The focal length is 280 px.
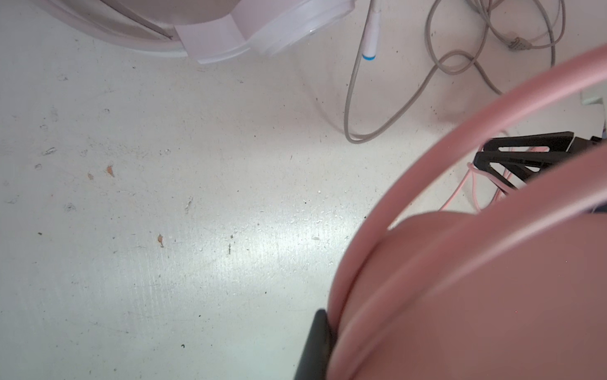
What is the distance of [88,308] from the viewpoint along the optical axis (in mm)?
246

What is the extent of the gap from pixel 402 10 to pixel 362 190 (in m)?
0.19

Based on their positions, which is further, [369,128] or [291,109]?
[369,128]

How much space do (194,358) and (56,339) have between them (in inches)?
4.19

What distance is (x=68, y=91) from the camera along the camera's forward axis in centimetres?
20.5

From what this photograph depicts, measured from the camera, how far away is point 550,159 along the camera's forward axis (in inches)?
8.78

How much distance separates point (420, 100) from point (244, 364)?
0.34 meters

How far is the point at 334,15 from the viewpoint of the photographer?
0.17m

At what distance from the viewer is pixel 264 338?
0.32m

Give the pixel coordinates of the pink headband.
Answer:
(429, 270)

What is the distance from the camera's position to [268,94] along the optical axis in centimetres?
25.0

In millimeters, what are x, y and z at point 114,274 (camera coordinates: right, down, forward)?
(-149, 62, 246)

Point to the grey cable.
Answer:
(450, 54)

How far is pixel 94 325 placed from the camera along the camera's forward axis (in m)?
0.25

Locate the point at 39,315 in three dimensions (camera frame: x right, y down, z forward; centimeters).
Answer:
(-19.3, 8.5, 23.6)

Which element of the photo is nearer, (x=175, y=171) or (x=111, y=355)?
(x=175, y=171)

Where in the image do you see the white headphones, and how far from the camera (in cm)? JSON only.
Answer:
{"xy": [301, 12], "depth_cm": 15.6}

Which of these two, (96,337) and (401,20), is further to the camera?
(401,20)

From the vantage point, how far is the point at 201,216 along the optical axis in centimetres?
25.8

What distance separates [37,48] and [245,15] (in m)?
0.14
